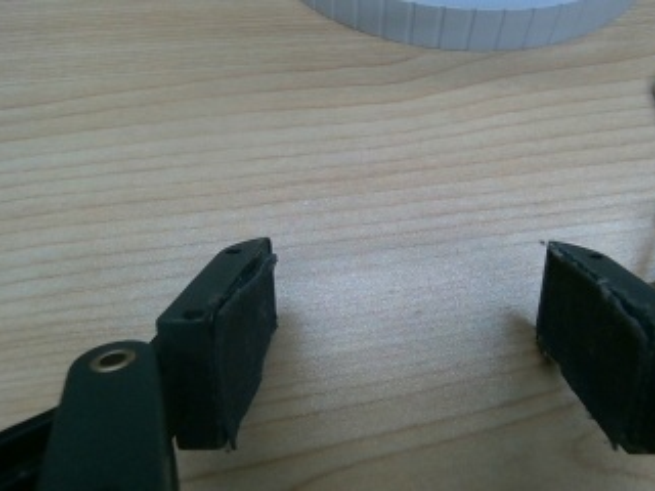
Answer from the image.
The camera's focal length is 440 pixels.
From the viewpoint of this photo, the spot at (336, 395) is 0.098 m away.
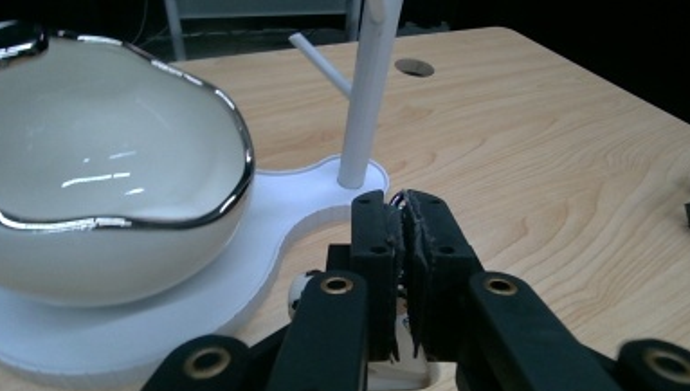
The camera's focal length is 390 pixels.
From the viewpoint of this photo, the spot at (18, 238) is 0.137 m away.
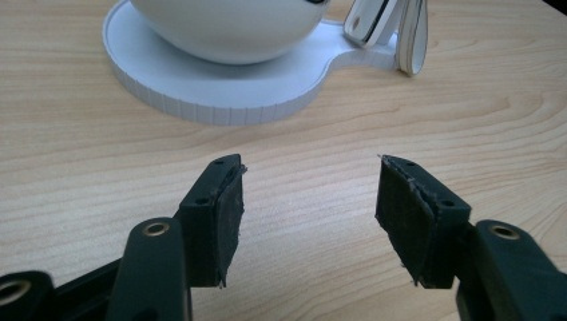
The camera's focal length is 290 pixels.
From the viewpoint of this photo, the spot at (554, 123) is 0.268 m away.
